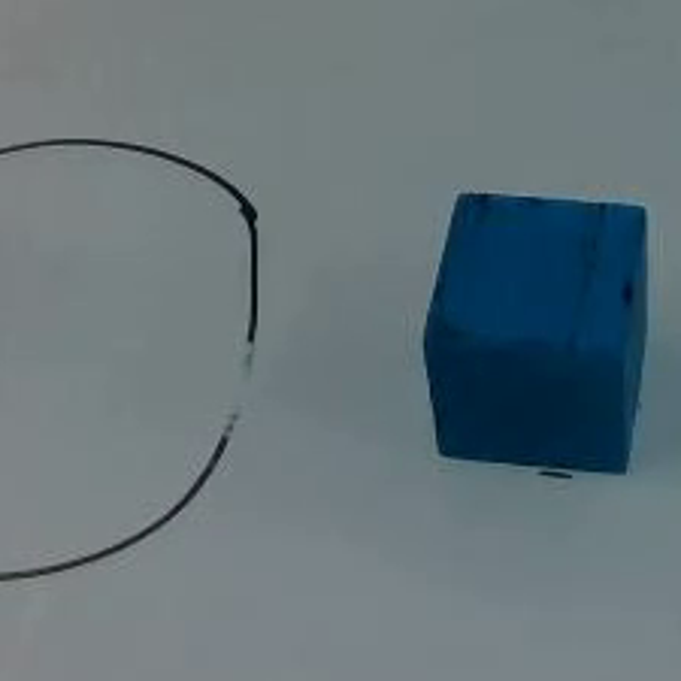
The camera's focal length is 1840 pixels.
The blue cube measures fifty-two millimetres across.
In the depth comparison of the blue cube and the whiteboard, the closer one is the blue cube.
